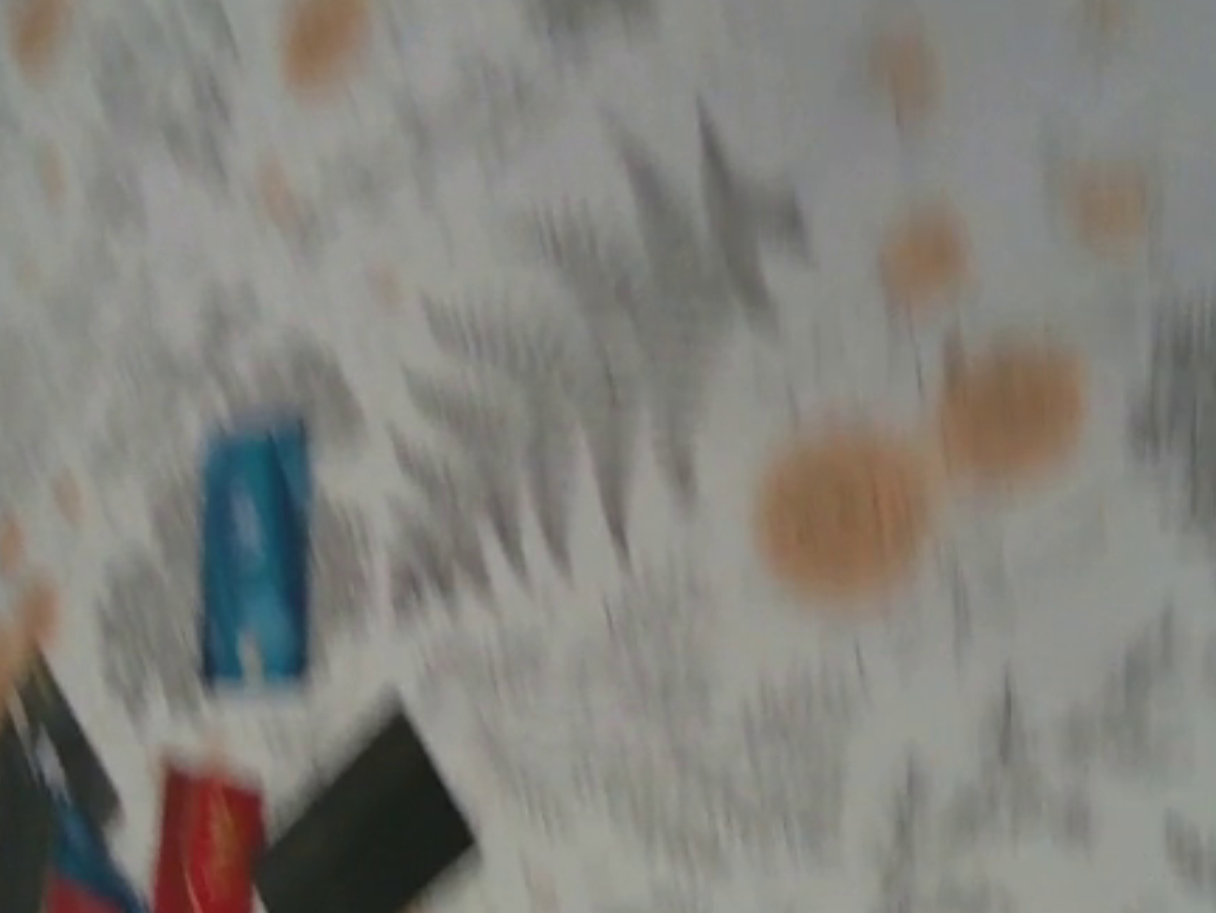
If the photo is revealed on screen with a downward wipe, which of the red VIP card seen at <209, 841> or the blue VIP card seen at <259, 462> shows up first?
the blue VIP card
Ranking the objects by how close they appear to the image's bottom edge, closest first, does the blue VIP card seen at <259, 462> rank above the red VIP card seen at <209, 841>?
no
